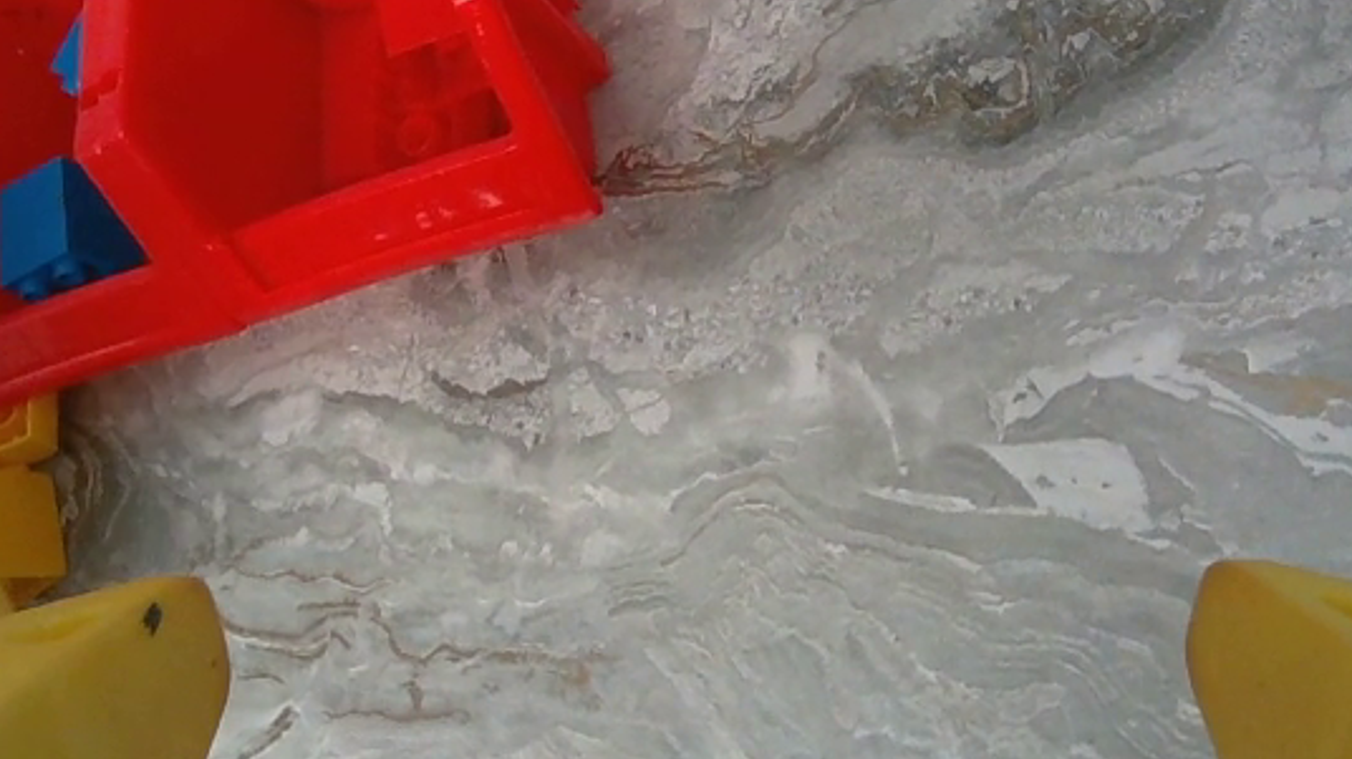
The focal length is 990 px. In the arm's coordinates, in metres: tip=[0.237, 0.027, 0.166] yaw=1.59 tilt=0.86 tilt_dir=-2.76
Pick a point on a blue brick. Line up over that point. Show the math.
Blue brick: at (59, 225)
Where the gripper would land: (959, 605)
Gap right in the image ≈ -0.276 m
Gap up in the image ≈ 0.122 m
Image right, in the arm's axes = (cos(yaw), sin(yaw)) = (cos(1.59), sin(1.59)) = (-0.019, 1.000)
Image up, in the arm's axes = (-sin(yaw), cos(yaw)) = (-1.000, -0.019)
Move = gap right · image right + gap up · image up = -0.276 · (-0.019, 1.000) + 0.122 · (-1.000, -0.019) = (-0.117, -0.278) m
New position = tip + move = (0.237, 0.027) + (-0.117, -0.278) = (0.120, -0.251) m
Distance to move = √((-0.117)² + (-0.278)²) = 0.302 m
Lined up before moving (within 0.02 m)? 0.302 ≥ 0.02, so no
